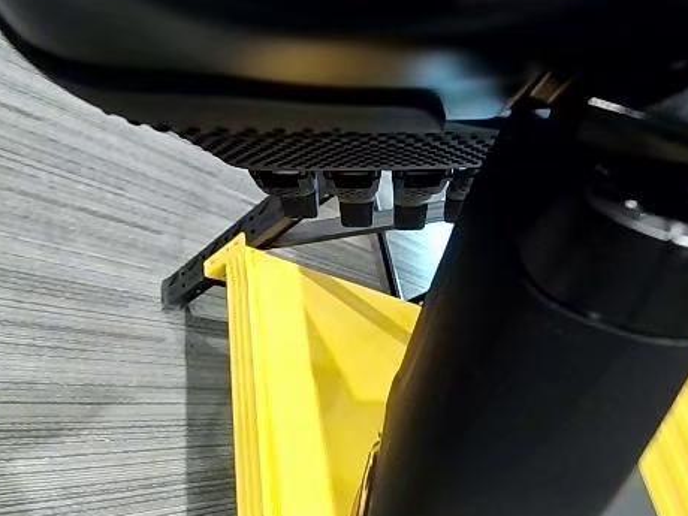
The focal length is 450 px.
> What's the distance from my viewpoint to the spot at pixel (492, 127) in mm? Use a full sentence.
The camera is separated from the spot at pixel (492, 127) by 64 millimeters.
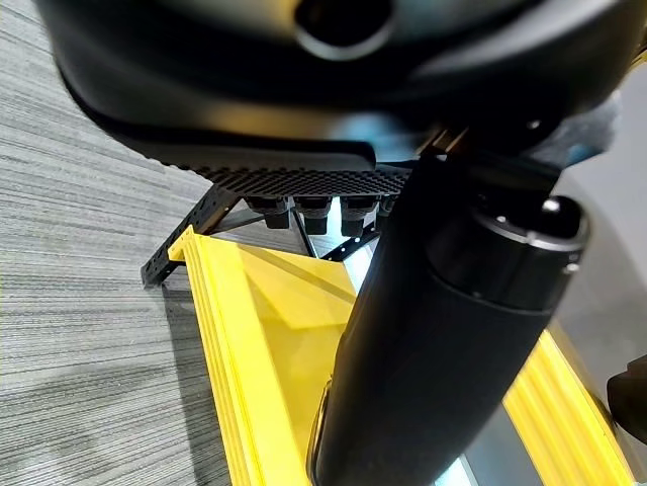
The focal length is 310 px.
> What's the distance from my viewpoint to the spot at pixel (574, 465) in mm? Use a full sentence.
The camera is separated from the spot at pixel (574, 465) by 238 millimeters.
